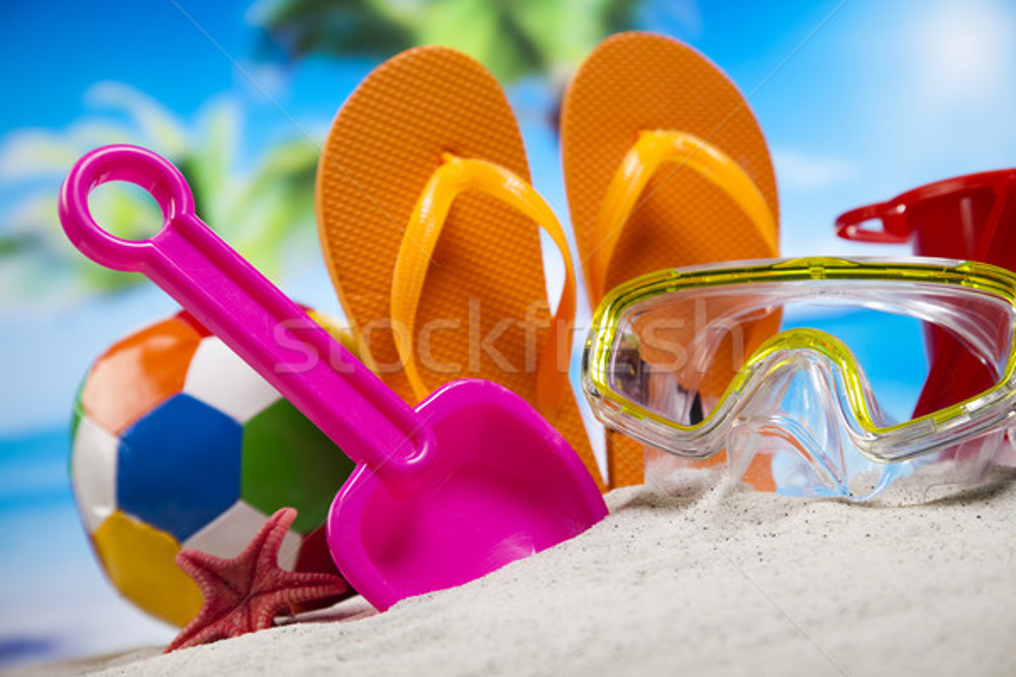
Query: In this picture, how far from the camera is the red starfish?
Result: 523 mm
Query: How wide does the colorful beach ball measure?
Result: 130 mm
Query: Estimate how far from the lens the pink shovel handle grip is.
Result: 504 mm
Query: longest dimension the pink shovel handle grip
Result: 161 mm
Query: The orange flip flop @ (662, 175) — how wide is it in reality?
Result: 94 mm
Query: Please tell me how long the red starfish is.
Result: 68 mm
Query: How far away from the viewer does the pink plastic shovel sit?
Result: 518 mm
